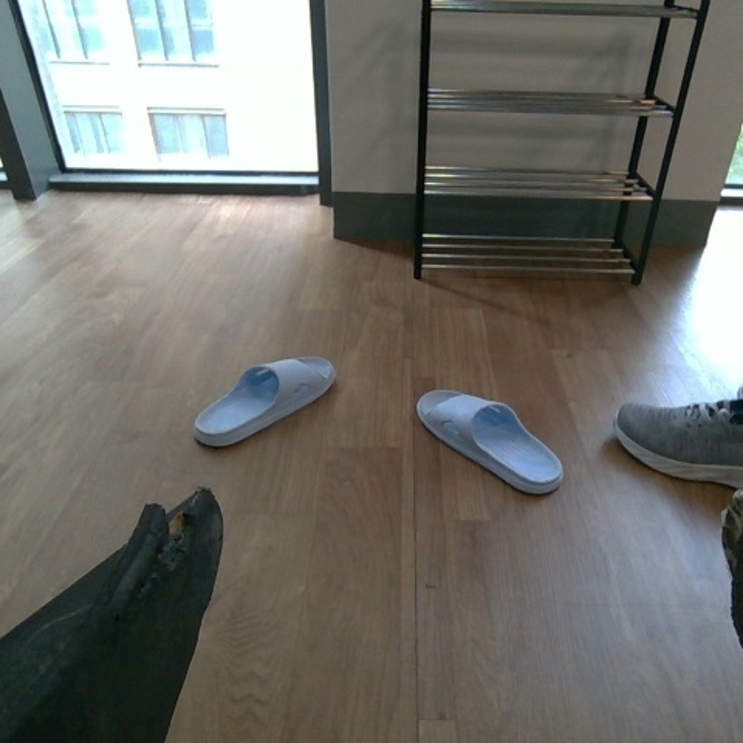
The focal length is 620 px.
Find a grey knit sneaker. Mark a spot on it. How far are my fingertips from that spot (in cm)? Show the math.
Where the fingertips would meet: pixel (465, 509), depth ≈ 10.2 cm
Grey knit sneaker: pixel (729, 441), depth ≈ 80.6 cm
Ahead = object depth - fingertip depth = 80.6 - 10.2 = 70.4 cm
Right of the fingertips ≈ 40.9 cm
Down from the fingertips ≈ 6.0 cm
Distance = √(ahead² + right² + down²) = √(70.4² + 40.9² + 6.0²) = 81.6 cm
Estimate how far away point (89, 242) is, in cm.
156.5
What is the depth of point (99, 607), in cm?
7.1
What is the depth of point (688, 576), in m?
0.698
